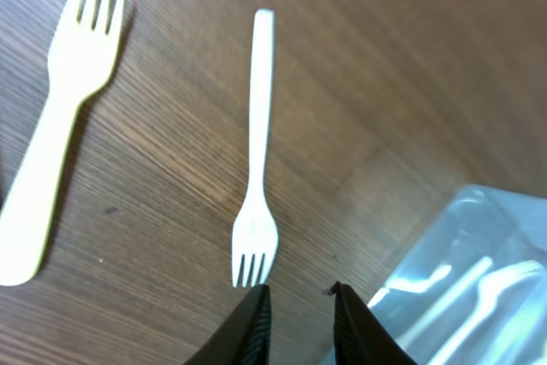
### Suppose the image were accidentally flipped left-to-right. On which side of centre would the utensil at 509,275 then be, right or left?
Left

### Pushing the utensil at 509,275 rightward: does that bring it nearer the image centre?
No

